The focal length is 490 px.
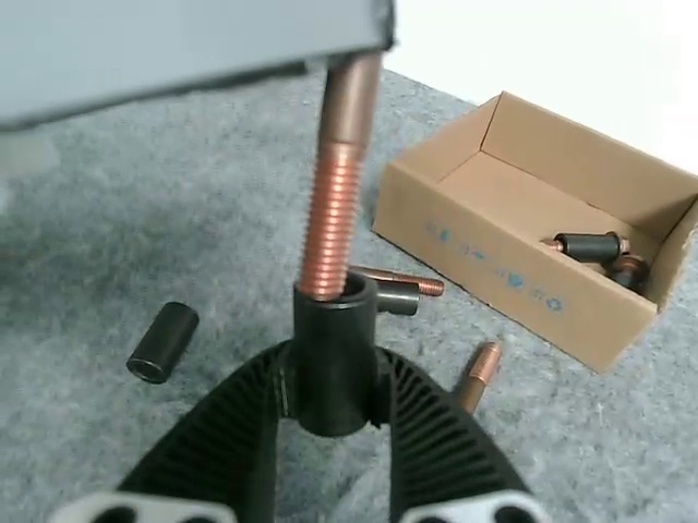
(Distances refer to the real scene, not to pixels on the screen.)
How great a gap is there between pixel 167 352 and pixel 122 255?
80 millimetres

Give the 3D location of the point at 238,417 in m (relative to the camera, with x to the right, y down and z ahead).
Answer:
(-0.024, 0.030, 0.094)

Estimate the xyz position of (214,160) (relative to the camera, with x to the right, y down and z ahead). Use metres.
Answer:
(-0.101, -0.070, 0.339)

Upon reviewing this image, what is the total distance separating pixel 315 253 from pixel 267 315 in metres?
0.157

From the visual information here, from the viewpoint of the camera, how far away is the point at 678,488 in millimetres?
213

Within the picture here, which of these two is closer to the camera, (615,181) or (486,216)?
(486,216)

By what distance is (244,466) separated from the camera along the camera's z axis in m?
0.083

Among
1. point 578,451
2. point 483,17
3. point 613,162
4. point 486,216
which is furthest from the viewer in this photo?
point 483,17

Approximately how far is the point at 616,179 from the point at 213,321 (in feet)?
0.914

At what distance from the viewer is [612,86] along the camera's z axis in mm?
392

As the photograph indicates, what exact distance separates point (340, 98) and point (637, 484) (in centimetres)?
21.4

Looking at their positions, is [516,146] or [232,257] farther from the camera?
[516,146]

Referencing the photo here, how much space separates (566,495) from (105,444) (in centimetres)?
18.7

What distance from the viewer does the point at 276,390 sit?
0.357 ft

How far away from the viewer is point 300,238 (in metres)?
0.294

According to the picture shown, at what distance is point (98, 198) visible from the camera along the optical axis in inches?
11.59

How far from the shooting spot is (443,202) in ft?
0.832

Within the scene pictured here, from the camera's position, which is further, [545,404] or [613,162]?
[613,162]

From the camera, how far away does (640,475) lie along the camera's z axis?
0.215 m

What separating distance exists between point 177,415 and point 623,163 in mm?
309

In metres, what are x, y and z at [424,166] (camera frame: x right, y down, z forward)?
(0.040, -0.062, 0.314)

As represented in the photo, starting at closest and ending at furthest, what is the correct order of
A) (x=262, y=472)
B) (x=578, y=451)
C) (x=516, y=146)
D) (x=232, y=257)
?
(x=262, y=472)
(x=578, y=451)
(x=232, y=257)
(x=516, y=146)

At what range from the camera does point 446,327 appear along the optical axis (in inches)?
10.25
